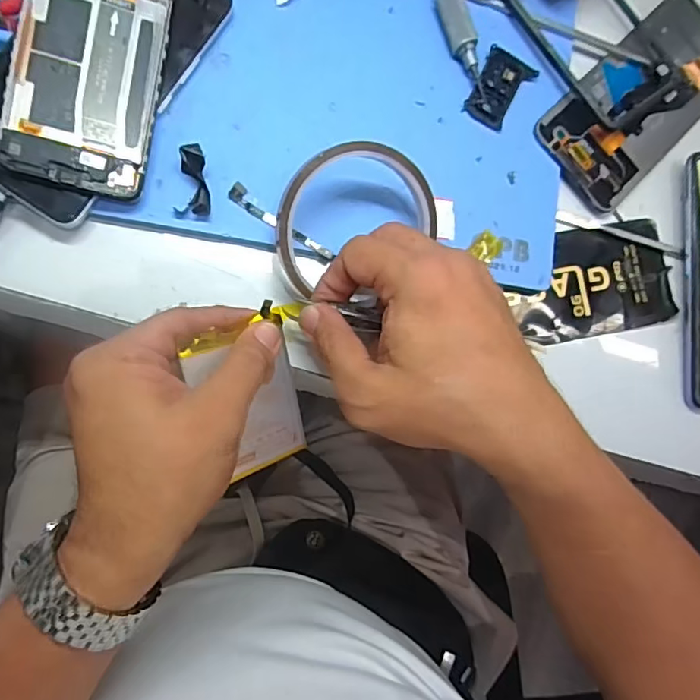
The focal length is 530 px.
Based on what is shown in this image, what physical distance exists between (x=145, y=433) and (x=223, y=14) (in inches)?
9.81

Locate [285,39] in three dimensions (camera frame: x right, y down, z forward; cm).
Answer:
(-4.0, -18.2, 33.2)

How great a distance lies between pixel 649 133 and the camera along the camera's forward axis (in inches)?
14.76

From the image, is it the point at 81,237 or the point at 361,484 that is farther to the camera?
the point at 361,484

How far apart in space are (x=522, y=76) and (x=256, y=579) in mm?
370

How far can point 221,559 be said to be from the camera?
428mm

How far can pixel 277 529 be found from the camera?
45.0 centimetres

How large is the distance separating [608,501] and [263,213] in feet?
0.764

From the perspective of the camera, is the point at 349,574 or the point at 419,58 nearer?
the point at 419,58

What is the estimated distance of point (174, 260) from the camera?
1.001ft

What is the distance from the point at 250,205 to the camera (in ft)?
1.017

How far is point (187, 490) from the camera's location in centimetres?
21.9

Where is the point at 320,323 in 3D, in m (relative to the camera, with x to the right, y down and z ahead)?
(-0.017, -0.012, 0.279)

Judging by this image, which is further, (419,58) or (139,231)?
(419,58)

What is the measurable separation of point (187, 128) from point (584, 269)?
25.8 centimetres

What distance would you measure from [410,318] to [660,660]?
0.715 feet

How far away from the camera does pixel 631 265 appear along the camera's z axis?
36.3cm

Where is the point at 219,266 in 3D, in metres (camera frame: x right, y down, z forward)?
(-0.077, -0.046, 0.309)

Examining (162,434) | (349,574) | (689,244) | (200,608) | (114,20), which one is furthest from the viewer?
(349,574)

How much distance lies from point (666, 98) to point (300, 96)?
0.244m

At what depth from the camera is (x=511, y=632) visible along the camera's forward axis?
453 mm

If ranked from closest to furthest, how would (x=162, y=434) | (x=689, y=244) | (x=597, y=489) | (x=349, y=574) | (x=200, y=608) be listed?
(x=162, y=434) → (x=597, y=489) → (x=200, y=608) → (x=689, y=244) → (x=349, y=574)

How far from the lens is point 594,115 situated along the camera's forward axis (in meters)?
0.357
